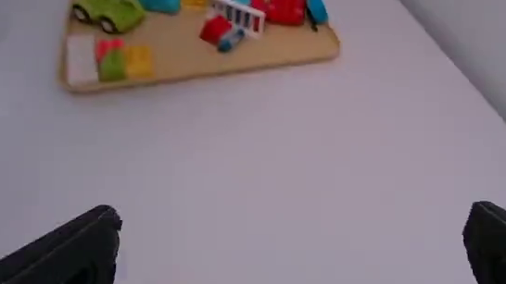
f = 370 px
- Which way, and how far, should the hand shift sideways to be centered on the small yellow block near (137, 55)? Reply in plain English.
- In the left-right direction, the small yellow block near (137, 55) is displaced from the claw by 20.2 cm left.
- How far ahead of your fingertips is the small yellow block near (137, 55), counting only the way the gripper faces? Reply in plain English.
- The forward distance from the fingertips along the tool axis to the small yellow block near (137, 55) is 37.0 cm.
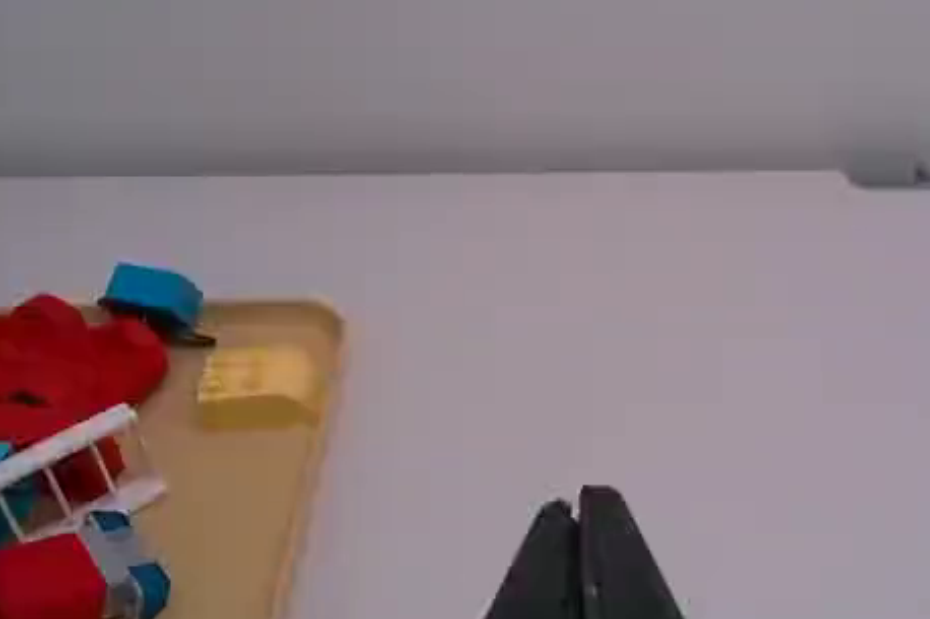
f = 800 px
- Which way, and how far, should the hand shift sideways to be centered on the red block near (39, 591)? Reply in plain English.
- In the left-right direction, the red block near (39, 591) is displaced from the claw by 17.8 cm left.
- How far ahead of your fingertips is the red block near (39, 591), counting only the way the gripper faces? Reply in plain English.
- The forward distance from the fingertips along the tool axis to the red block near (39, 591) is 11.3 cm.
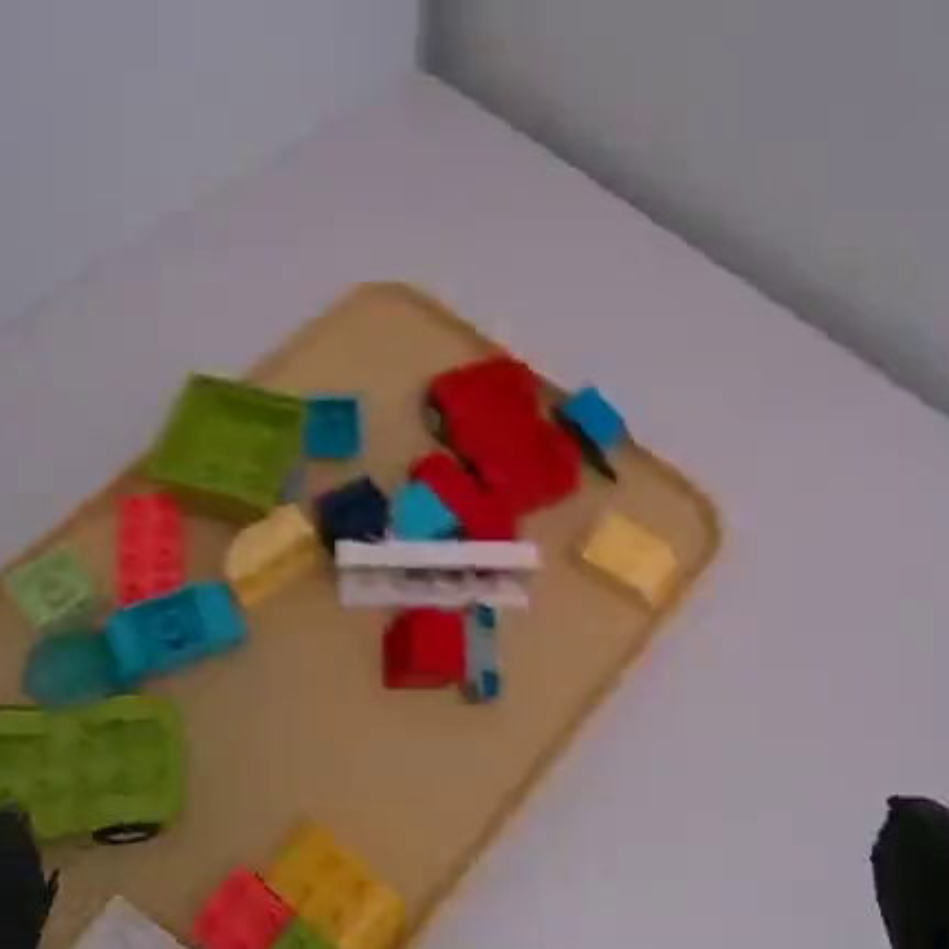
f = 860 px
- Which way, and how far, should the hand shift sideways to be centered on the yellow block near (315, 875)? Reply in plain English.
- In the left-right direction, the yellow block near (315, 875) is displaced from the claw by 6.1 cm left.
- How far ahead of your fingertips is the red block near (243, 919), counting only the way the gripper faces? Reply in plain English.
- The forward distance from the fingertips along the tool axis to the red block near (243, 919) is 17.6 cm.
